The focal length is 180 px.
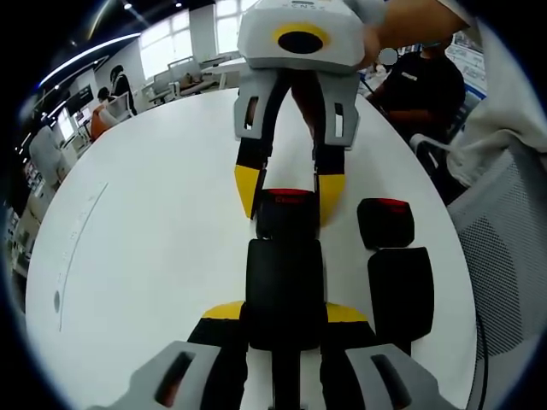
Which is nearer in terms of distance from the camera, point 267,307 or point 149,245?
point 267,307

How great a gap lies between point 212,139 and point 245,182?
17.0 centimetres

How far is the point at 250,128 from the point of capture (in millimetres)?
132

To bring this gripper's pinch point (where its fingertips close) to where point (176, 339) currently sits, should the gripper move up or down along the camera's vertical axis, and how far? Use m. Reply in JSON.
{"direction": "down", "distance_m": 0.039}

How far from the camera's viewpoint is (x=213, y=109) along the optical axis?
348mm

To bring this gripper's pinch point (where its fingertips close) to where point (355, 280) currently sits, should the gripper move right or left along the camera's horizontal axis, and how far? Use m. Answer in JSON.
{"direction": "right", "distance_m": 0.057}

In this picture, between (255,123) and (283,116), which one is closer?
(255,123)

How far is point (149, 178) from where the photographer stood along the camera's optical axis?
212mm

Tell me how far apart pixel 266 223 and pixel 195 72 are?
248.2 cm

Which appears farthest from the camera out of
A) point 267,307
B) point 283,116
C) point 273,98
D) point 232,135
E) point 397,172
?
point 283,116

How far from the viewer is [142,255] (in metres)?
0.144

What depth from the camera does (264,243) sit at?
0.373ft

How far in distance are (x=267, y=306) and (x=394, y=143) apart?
1.078 feet

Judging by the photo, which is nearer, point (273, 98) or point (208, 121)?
point (273, 98)

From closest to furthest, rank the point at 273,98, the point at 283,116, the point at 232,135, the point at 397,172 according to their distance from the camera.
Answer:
the point at 273,98 → the point at 397,172 → the point at 232,135 → the point at 283,116

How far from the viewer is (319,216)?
153mm

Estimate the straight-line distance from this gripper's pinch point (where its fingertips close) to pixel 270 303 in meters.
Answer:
0.026

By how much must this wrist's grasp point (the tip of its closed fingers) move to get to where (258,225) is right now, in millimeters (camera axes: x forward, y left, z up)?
(28, 22, 52)

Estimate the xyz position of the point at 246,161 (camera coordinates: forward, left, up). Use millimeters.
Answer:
(138, 28, 44)

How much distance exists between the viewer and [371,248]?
0.144 meters

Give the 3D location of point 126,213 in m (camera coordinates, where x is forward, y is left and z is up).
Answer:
(0.176, 0.206, 0.006)

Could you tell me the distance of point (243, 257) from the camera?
14.8cm

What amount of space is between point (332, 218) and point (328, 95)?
0.111 m

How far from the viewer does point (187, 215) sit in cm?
17.2

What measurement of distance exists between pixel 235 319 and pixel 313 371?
0.244 ft

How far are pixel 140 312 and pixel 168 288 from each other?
0.139ft

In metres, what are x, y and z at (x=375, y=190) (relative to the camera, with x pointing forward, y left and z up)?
(0.194, -0.111, 0.032)
